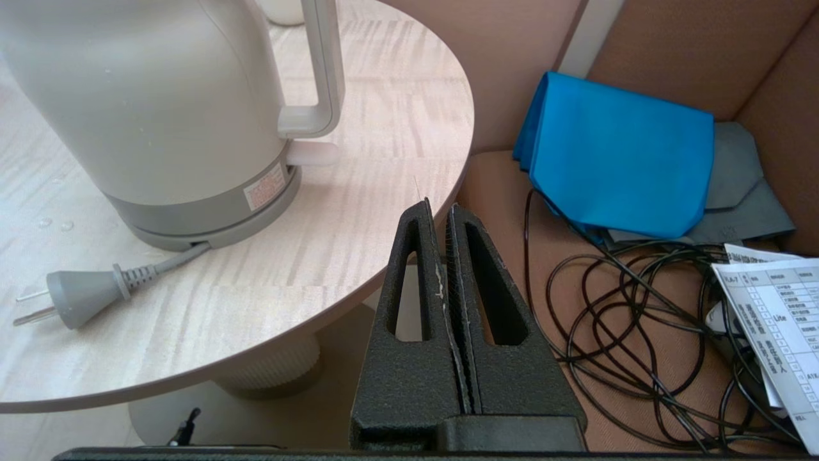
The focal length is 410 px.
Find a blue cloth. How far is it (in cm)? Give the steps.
Position in the image: (612, 146)
Edge pixels: (520, 135), (707, 184)
Size in the image = sqrt((707 - 520)^2 + (184 - 135)^2) = 193 px
Physical size ≈ 31.0 cm
Depth = focal length * physical size / size in the image = 410 * 31.0 / 193 = 65.9 cm
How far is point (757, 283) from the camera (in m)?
0.54
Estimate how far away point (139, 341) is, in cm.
25.7
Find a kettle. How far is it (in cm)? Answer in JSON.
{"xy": [146, 74], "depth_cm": 19.8}
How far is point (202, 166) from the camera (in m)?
0.25
